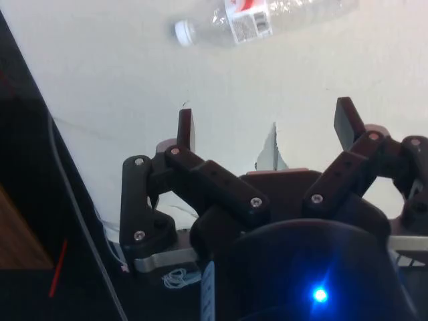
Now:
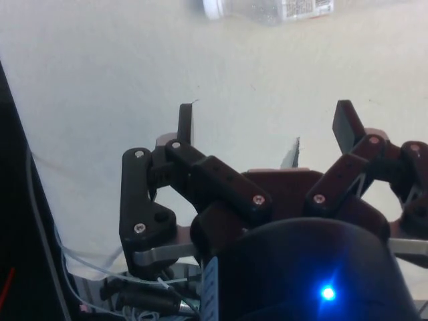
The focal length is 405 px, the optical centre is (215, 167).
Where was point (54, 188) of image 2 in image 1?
[88, 175]
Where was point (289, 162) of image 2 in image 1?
[270, 142]
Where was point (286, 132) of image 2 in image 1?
[263, 119]
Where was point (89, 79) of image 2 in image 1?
[104, 93]
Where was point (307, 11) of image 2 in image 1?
[253, 36]
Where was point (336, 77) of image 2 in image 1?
[295, 74]
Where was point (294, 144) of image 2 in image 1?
[272, 128]
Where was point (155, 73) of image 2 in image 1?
[152, 84]
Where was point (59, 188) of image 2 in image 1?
[92, 175]
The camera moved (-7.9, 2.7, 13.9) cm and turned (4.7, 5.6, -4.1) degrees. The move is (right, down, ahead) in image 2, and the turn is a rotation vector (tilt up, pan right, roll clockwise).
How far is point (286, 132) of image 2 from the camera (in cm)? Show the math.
Match in image 1: (263, 119)
Lens distortion: small
With the camera's turn undone = (263, 119) rotated by (-4.7, -5.6, 4.1) degrees = (225, 155)
Disparity in x = 225 - 286 = -61 px
Pixels from centre = 225 - 215 = 10 px
Depth = (focal length * move right - pixels from centre * move ahead) / disparity = (405 * (-7.9) - 10 * 13.9) / (-61) = (-3199.5 - 139) / (-61) = -3338.5 / (-61) = 54.7 cm
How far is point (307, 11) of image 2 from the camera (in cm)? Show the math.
Match in image 1: (253, 36)
Lens distortion: small
With the camera's turn undone = (253, 36) rotated by (-4.7, -5.6, 4.1) degrees = (221, 74)
Disparity in x = 221 - 307 = -86 px
Pixels from centre = 221 - 215 = 6 px
Depth = (focal length * move right - pixels from centre * move ahead) / disparity = (405 * (-7.9) - 6 * 13.9) / (-86) = (-3199.5 - 83.4) / (-86) = -3282.9 / (-86) = 38.2 cm
